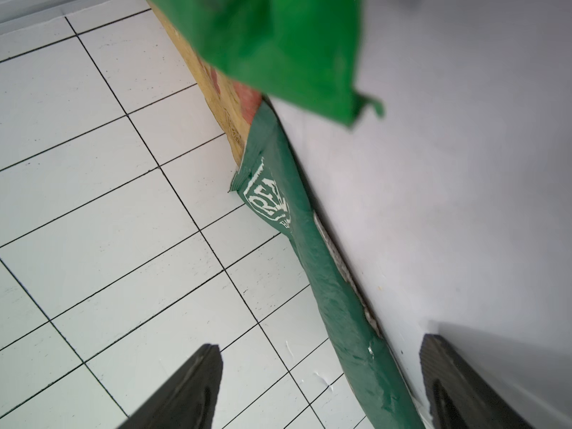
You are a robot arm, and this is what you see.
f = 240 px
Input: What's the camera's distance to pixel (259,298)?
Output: 35.7 cm.
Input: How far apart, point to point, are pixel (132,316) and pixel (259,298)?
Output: 17.1 cm.
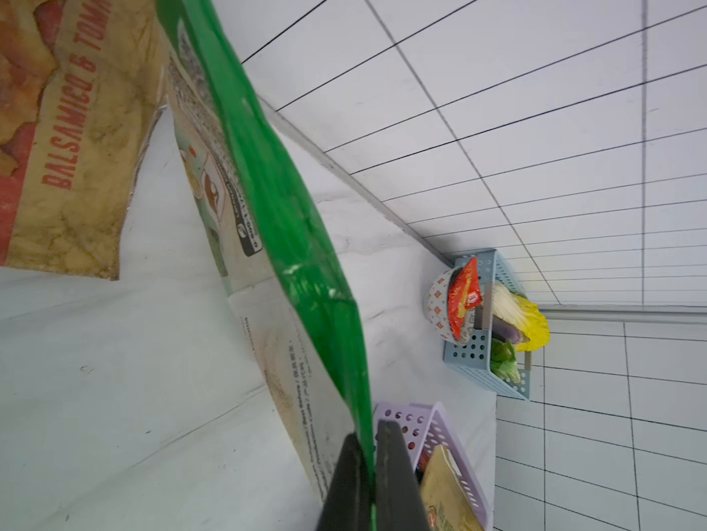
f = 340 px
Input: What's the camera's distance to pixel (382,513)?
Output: 6.4 cm.
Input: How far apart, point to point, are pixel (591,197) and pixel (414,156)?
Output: 23.6 cm.
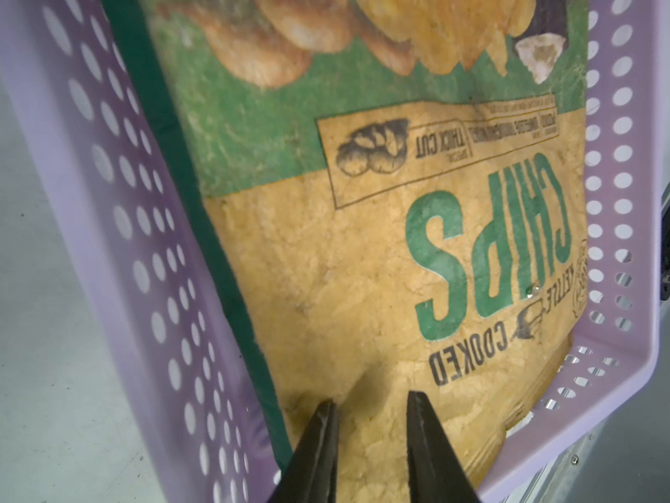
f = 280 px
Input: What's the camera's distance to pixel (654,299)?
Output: 15.7 cm.
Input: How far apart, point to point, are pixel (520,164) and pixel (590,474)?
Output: 40.2 cm.
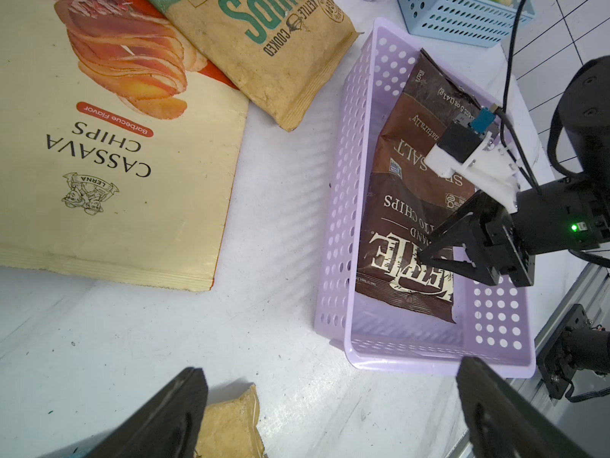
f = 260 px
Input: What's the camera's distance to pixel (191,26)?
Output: 24.1 cm.
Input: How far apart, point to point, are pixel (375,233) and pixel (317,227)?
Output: 6.4 cm.
